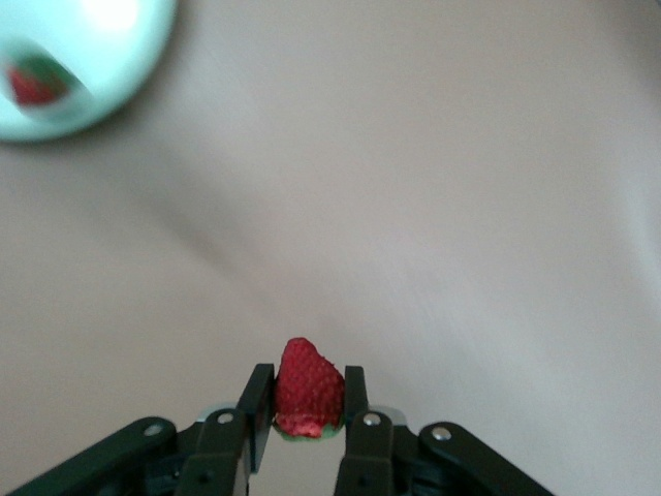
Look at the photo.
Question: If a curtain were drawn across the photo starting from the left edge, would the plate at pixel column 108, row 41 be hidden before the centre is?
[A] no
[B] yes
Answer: B

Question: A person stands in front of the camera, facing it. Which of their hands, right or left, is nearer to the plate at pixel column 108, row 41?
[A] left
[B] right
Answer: B

